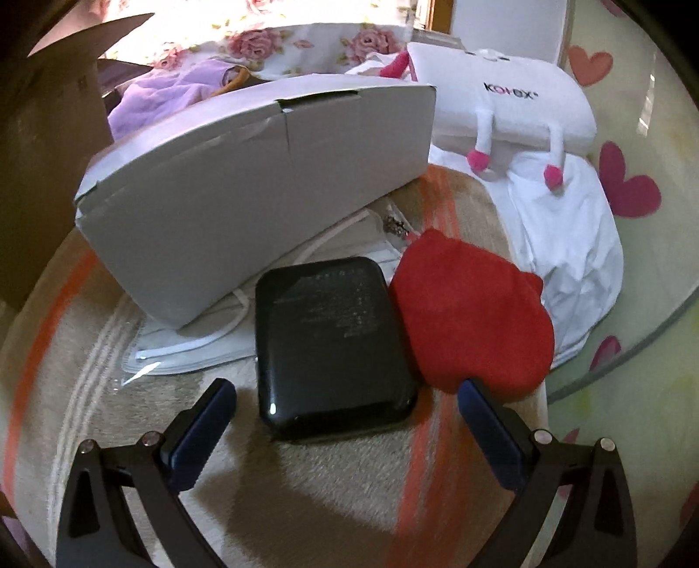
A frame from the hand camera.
**Question:** Please estimate how far the point at [174, 391] lies from the point at [162, 202]. [millimeters]
**Answer:** 90 millimetres

**Question:** Point to a red pouch, then give the depth in millimeters. Not visible? Then just say 'absent'.
**Answer:** [471, 310], 127 millimetres

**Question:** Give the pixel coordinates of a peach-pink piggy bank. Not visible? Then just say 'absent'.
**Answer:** absent

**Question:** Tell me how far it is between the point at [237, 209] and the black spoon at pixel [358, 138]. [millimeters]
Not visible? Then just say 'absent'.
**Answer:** absent

**Question:** In this image, is the point at [528, 193] over 600 millimetres away from the camera?
**Answer:** No

